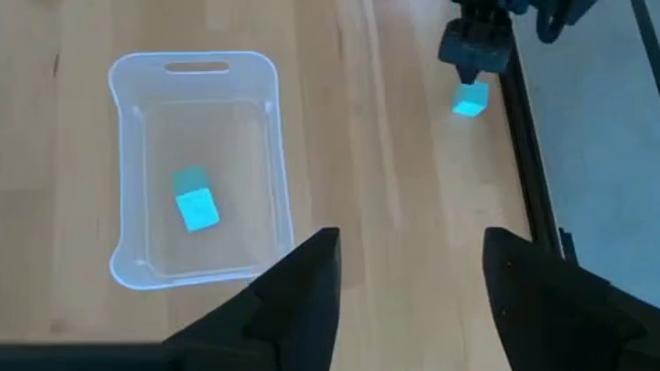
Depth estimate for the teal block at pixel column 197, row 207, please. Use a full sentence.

The camera is separated from the teal block at pixel column 197, row 207 by 0.41 m.

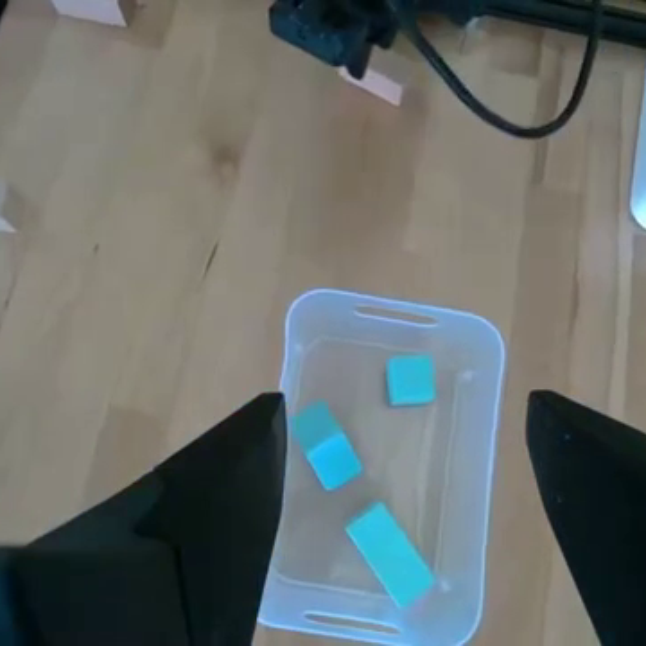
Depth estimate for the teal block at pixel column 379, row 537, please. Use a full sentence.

The camera is separated from the teal block at pixel column 379, row 537 by 0.37 m.

